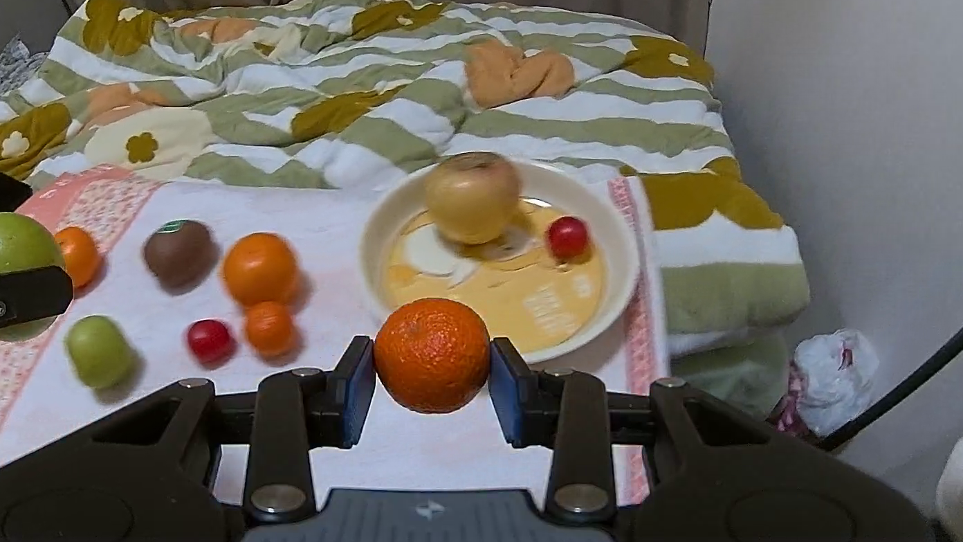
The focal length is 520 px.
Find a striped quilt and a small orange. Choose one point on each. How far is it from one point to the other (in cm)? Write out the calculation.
Striped quilt: pixel (342, 86), depth ≈ 98.7 cm
Small orange: pixel (434, 342), depth ≈ 12.8 cm
Gap across the image ≈ 34.8 cm
Depth gap = 98.7 − 12.8 = 85.9 cm
Straight-line distance = √(gap across the image² + depth gap²) = √(34.8² + 85.9²) = 92.7 cm
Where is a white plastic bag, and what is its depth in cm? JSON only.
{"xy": [837, 364], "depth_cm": 54.0}
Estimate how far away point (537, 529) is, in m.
0.052
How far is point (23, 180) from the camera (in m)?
0.882
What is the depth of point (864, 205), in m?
0.565
